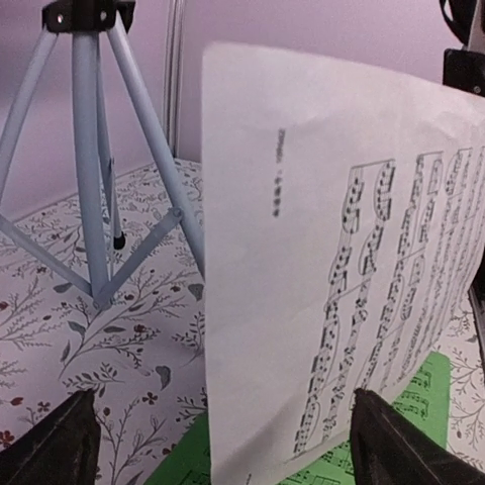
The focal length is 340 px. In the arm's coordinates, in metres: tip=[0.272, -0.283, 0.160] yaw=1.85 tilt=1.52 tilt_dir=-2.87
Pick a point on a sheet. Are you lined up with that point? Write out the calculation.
Sheet: pixel (337, 254)
Spot straight below the gripper: (224, 412)
Error right in the image: about 0.028 m
Error up in the image: about 0.023 m
Image right, in the arm's axes = (cos(yaw), sin(yaw)) = (cos(1.85), sin(1.85)) = (-0.276, 0.961)
Image up, in the arm's axes = (-sin(yaw), cos(yaw)) = (-0.961, -0.276)
Move = error right * image right + error up * image up = 0.028 * (-0.276, 0.961) + 0.023 * (-0.961, -0.276) = (-0.030, 0.021) m
Goal = tip + move = (0.272, -0.283) + (-0.030, 0.021) = (0.242, -0.262) m
Length of the move = sqrt((-0.030)^2 + 0.021^2) = 0.037 m
Lined up (within 0.02 m)? 0.037 >= 0.02, so no
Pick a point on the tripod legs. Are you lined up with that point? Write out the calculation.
Tripod legs: pixel (96, 202)
Spot straight below the gripper: (224, 412)
Error right in the image: about -0.106 m
Error up in the image: about 0.198 m
Image right, in the arm's axes = (cos(yaw), sin(yaw)) = (cos(1.85), sin(1.85)) = (-0.276, 0.961)
Image up, in the arm's axes = (-sin(yaw), cos(yaw)) = (-0.961, -0.276)
Move = error right * image right + error up * image up = -0.106 * (-0.276, 0.961) + 0.198 * (-0.961, -0.276) = (-0.161, -0.157) m
Goal = tip + move = (0.272, -0.283) + (-0.161, -0.157) = (0.111, -0.440) m
Length of the move = sqrt((-0.161)^2 + (-0.157)^2) = 0.225 m
Lined up (within 0.02 m)? 0.225 >= 0.02, so no
